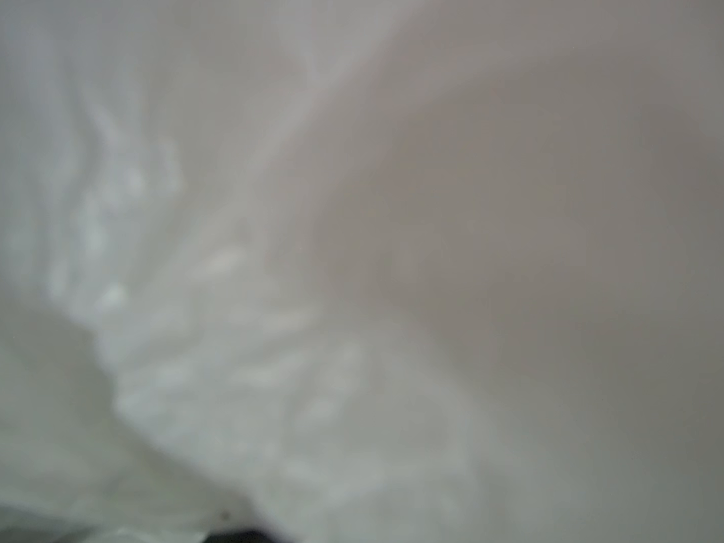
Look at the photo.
Can you tell how far the spot at (291, 452) is from the camera? Measure in mm. -> 82 mm.
Is the spot at (269, 491) more in the foreground than the spot at (218, 520)? True or false? -> True.
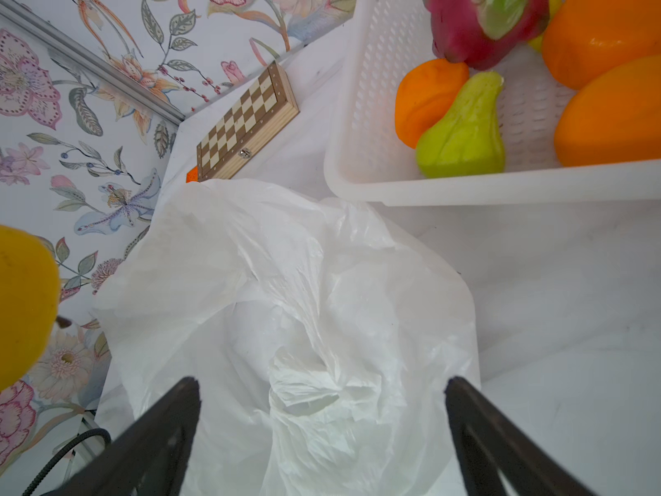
Can you tell how far the spot at (256, 141) is from the camera? Measure in mm. -> 475 mm.
Is the spot at (111, 463) more in the foreground than the spot at (379, 17)? True or false? -> True.
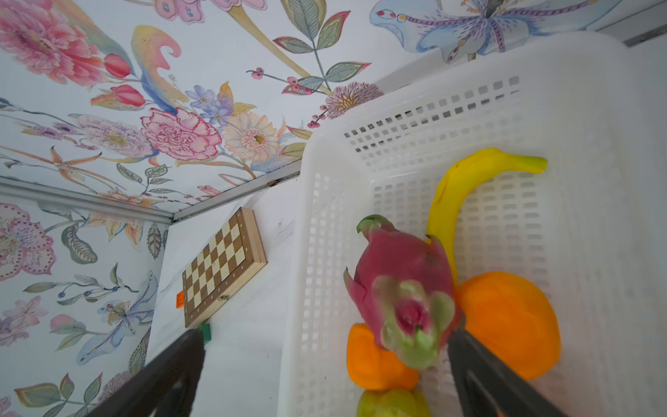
Can you tell how far the spot at (388, 309) is from the camera? Measure in mm. -> 183 mm.
Is the spot at (113, 324) more in the foreground than the spot at (450, 123)? True or false? -> False.
